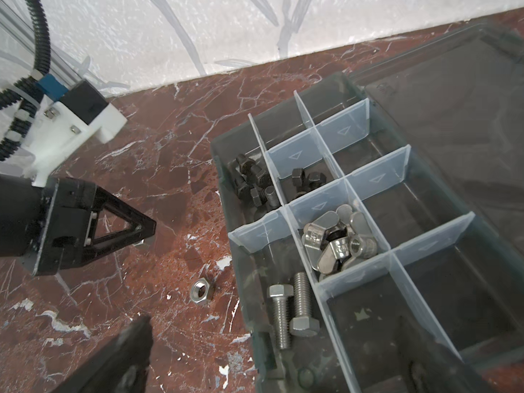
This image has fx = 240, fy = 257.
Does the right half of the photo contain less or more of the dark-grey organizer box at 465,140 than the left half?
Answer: more
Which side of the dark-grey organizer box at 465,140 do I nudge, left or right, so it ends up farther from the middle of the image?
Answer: left
